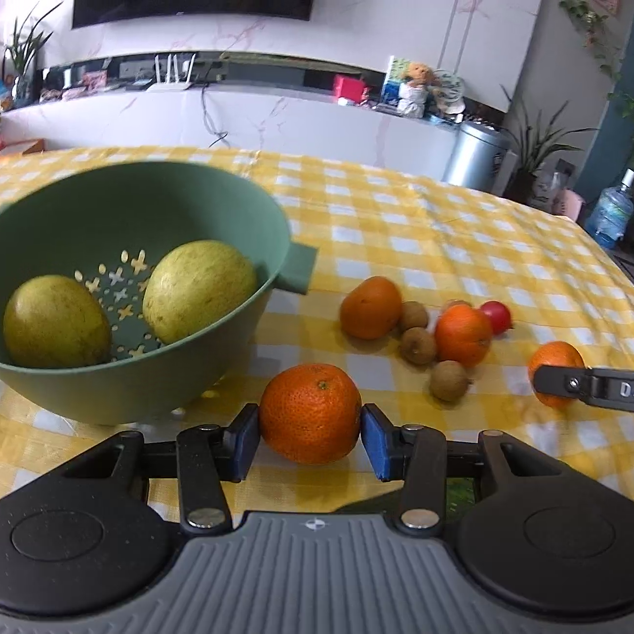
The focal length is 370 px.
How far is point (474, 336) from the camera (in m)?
0.226
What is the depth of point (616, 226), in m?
1.729
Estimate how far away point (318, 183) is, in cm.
43.3
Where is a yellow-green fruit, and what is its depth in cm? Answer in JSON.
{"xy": [203, 280], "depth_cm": 17.8}
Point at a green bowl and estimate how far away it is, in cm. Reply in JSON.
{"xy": [99, 227], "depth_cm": 23.5}
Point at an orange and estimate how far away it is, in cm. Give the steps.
Pixel: (311, 406)
Edge pixels: (259, 414), (359, 414)
Apparent size = 359 - 259 = 100 px
Real size ≈ 4.0 cm
Distance = focal length × real size / apparent size = 370 × 4.0 / 100 = 14.8 cm
